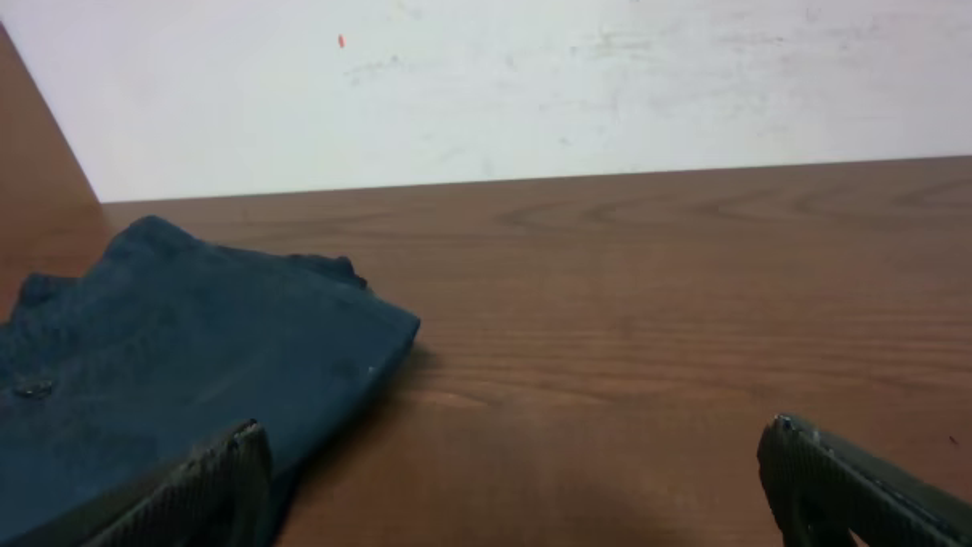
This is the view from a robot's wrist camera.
the dark blue garment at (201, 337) z distance from camera: 28.8 cm
sideways offset of the dark blue garment from fingertips: left by 17.6 cm
